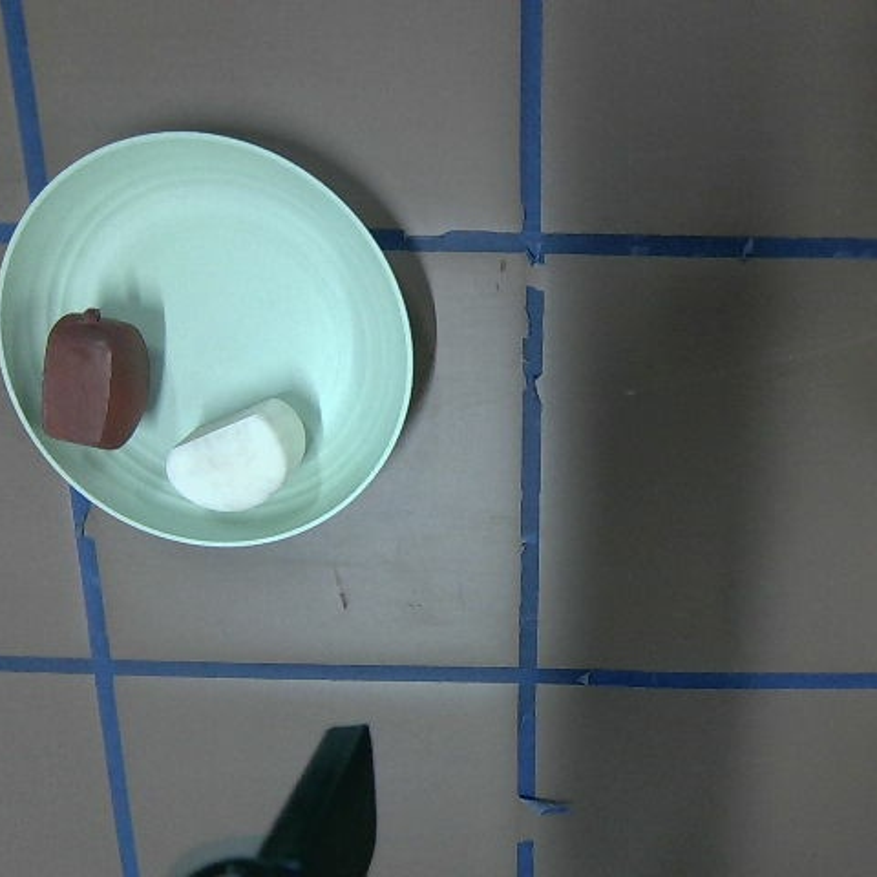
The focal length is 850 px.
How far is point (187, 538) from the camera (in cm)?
42.7
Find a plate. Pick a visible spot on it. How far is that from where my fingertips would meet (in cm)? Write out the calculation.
Where the fingertips would meet: pixel (626, 745), depth ≈ 16.0 cm
Plate: pixel (247, 220), depth ≈ 40.8 cm
Forward = object depth − fingertip depth = 40.8 − 16.0 = 24.8 cm
Right of the fingertips ≈ -16.3 cm
Down from the fingertips ≈ -16.4 cm
Distance = √(forward² + right² + down²) = √(24.8² + (-16.3)² + (-16.4)²) = 33.9 cm
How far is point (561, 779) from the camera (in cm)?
50.0
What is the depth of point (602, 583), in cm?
46.6
